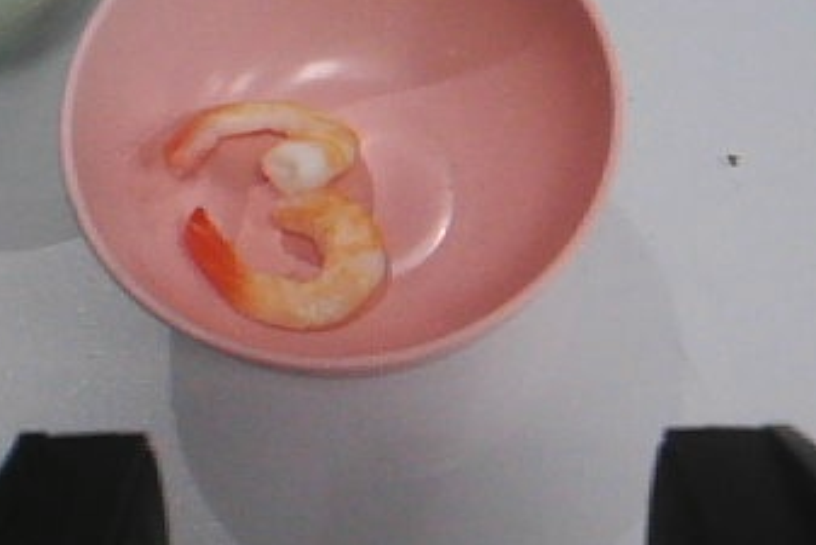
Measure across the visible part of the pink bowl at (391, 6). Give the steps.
Physical size ~ 13.3 cm
Edges: (84, 38), (596, 209)
Size in the image = sqrt((596 - 84)**2 + (209 - 38)**2) = 540 px
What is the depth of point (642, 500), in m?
0.301
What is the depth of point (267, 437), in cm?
31.3
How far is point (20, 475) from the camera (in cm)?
10.2
